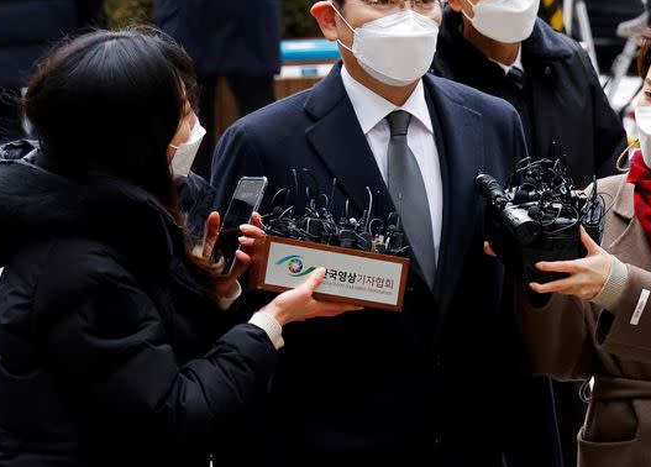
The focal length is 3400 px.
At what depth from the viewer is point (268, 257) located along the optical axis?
6.44m

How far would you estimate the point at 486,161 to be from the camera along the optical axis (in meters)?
7.31

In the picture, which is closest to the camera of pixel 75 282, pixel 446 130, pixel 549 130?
pixel 75 282

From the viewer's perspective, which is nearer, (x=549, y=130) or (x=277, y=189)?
(x=277, y=189)

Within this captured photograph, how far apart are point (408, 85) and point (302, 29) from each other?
1537cm

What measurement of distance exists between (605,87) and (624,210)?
1365cm

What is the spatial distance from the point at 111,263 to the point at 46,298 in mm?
137

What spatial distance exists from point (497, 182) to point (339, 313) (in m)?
0.51

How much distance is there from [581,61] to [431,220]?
2939mm

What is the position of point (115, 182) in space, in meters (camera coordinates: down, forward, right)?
(-0.09, 6.20, -0.38)

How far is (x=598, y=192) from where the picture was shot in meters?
7.82

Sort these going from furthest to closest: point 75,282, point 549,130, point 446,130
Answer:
1. point 549,130
2. point 446,130
3. point 75,282

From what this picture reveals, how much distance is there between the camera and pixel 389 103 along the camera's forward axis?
7.36 meters

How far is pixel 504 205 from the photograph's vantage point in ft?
21.4

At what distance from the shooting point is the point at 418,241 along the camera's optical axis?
7.09m

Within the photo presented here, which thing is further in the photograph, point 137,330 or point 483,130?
point 483,130

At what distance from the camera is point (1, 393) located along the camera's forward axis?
245 inches

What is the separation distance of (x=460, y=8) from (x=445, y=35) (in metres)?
0.13

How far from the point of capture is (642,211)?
25.0ft

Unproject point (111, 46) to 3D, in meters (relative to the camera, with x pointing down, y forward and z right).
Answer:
(-0.34, 6.27, -0.39)

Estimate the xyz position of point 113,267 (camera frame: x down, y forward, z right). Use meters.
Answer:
(0.06, 6.11, -0.38)

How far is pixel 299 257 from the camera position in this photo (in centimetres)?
646

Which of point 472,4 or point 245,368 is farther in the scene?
point 472,4
